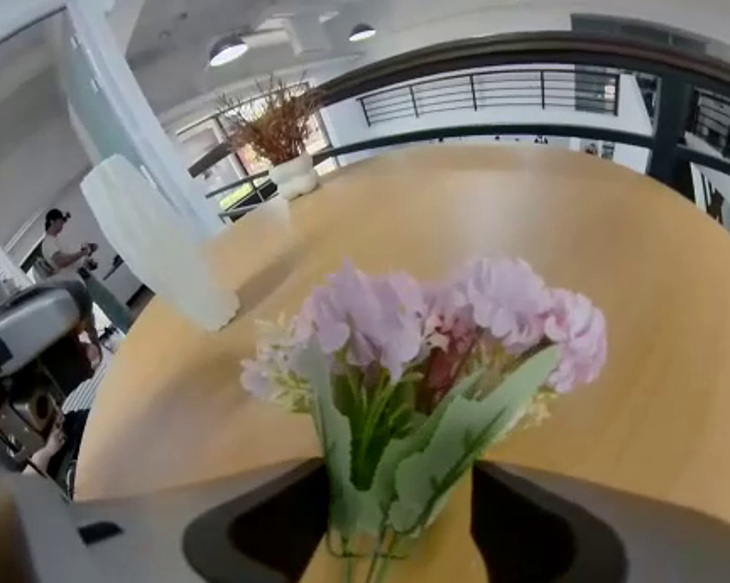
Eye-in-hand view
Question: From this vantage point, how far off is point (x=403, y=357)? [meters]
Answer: Approximately 0.080 m.

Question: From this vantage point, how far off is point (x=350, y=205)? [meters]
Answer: Approximately 0.390 m.

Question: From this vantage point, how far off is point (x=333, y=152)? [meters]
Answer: Approximately 0.887 m.

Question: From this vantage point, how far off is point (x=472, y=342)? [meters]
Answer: Approximately 0.081 m.

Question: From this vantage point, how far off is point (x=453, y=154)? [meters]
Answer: Approximately 0.451 m.

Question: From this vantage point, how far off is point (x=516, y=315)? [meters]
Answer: Approximately 0.079 m.

